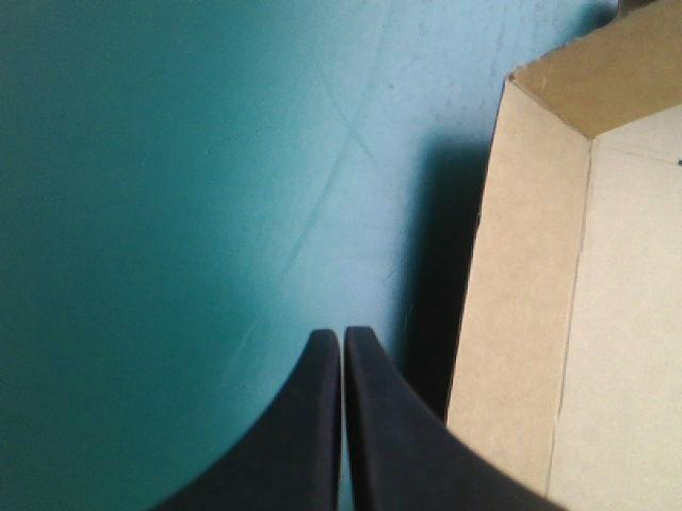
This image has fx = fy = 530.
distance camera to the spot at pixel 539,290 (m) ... 0.276
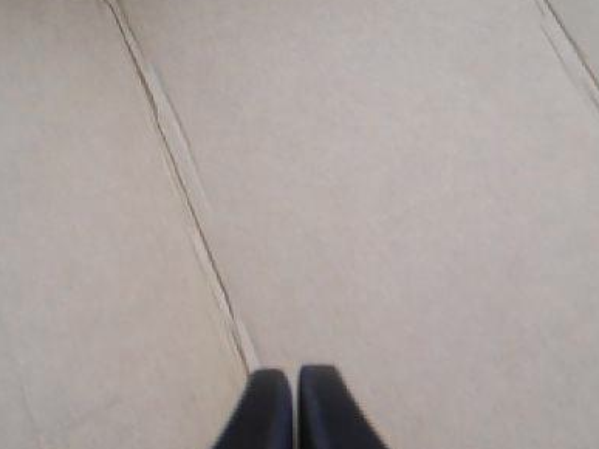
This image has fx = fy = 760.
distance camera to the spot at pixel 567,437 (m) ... 0.280
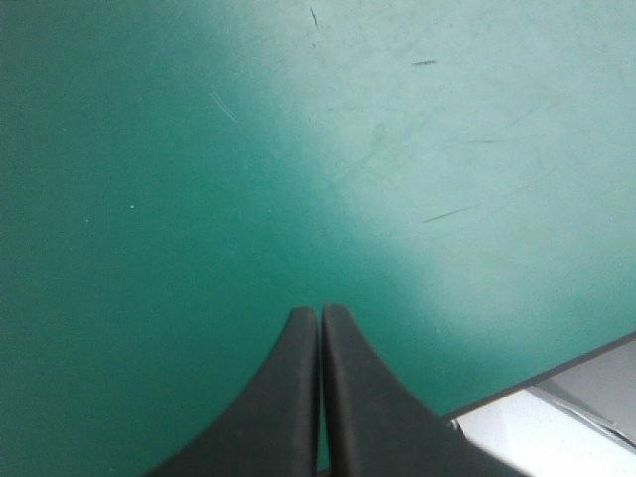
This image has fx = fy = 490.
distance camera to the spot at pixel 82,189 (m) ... 0.215
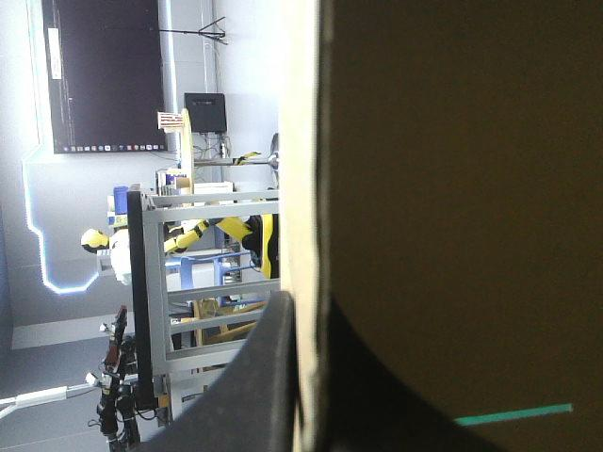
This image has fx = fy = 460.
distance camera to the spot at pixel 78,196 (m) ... 5.412
